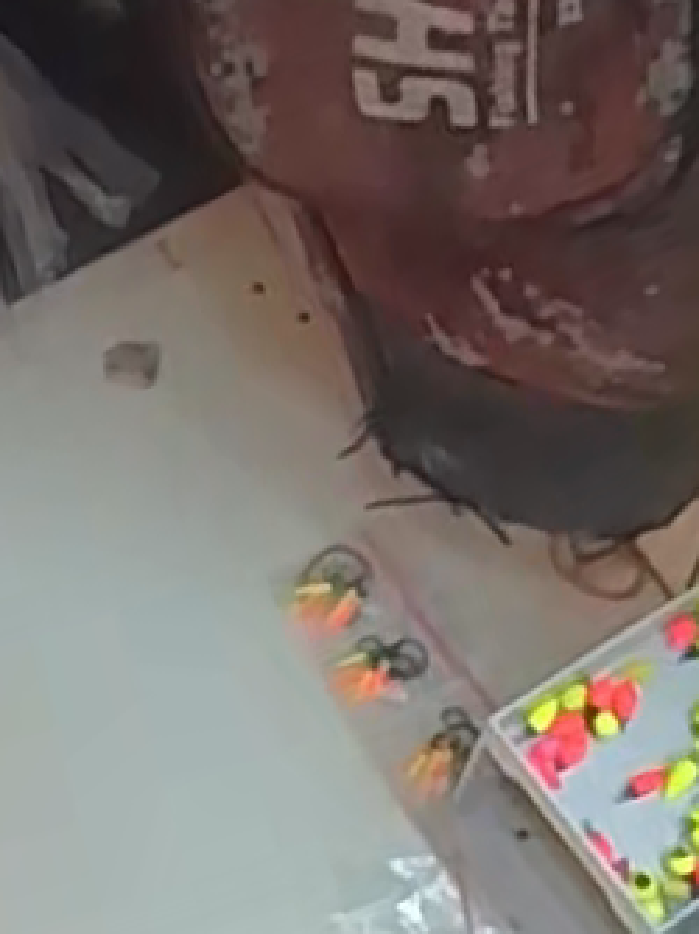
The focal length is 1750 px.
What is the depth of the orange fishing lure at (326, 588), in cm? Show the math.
Edges: (349, 545), (311, 631)
Real size ≈ 4.0 cm
Size in pixels = √((349 − 311)² + (631 − 545)²) = 94 px
Distance = focal length × real size ÷ size in pixels = 1750 × 4.0 ÷ 94 = 74.5 cm
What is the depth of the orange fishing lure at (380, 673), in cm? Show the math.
Edges: (330, 673), (429, 661)
Real size ≈ 4.1 cm
Size in pixels = √((429 − 330)² + (673 − 661)²) = 100 px
Distance = focal length × real size ÷ size in pixels = 1750 × 4.1 ÷ 100 = 71.7 cm
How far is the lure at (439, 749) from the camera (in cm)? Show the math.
Edges: (470, 714), (415, 793)
Real size ≈ 3.9 cm
Size in pixels = √((470 − 415)² + (793 − 714)²) = 96 px
Distance = focal length × real size ÷ size in pixels = 1750 × 3.9 ÷ 96 = 71.1 cm
